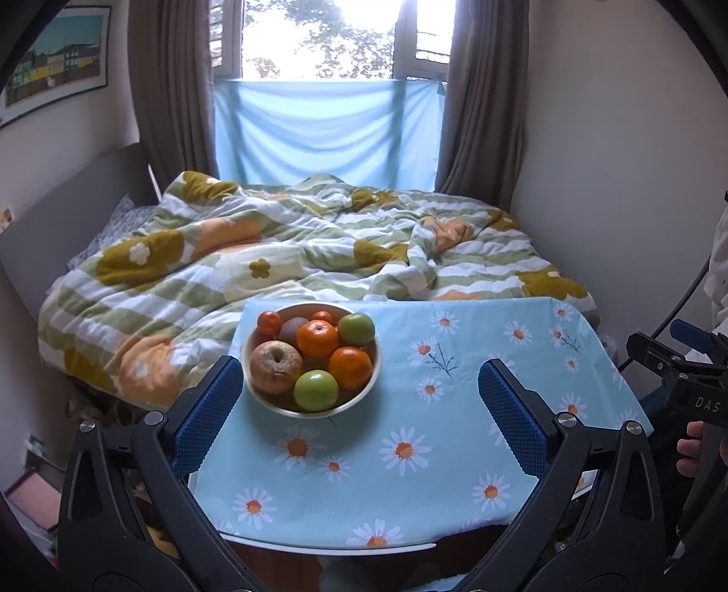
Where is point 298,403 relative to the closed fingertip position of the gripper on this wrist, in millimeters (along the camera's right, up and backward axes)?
(-77, -115, -178)

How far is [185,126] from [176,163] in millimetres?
212

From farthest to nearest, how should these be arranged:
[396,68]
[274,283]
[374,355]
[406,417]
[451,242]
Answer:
[396,68]
[451,242]
[274,283]
[374,355]
[406,417]

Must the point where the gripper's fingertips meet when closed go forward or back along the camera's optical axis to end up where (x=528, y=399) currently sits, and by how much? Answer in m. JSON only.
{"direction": "back", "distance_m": 0.054}

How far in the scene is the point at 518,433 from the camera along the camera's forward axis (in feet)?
0.241

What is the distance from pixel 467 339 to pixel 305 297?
16.59 inches

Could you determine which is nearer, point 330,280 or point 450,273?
point 330,280

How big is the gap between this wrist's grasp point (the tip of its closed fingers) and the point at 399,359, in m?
0.304

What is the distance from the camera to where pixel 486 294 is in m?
0.756

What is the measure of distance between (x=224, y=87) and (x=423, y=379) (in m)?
1.662

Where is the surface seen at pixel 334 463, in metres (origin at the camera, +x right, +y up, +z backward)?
(-0.034, -0.223, -0.287)

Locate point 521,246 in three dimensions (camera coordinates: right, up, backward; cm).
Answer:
(62.9, 12.8, -97.9)

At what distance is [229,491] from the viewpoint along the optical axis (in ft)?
0.777

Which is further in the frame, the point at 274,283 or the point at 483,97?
the point at 483,97

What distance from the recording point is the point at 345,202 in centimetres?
119.9

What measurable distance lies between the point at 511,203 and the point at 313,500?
5.353ft

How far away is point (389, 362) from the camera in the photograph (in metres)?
0.412

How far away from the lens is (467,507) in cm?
23.3

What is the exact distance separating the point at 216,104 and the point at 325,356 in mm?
1575

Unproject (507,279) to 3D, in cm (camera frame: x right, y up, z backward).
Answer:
(46.0, -0.2, -80.7)

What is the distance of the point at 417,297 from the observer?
0.779m

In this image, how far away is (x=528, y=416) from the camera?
6.9 cm

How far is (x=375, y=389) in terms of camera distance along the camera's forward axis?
37.4cm

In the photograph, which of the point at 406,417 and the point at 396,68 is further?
the point at 396,68

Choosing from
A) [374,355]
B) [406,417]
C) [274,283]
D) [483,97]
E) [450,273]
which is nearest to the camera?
[406,417]

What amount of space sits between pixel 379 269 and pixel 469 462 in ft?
2.100

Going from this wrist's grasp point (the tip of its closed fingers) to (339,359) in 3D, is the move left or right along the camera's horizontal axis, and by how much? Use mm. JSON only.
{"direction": "left", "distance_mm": 29}
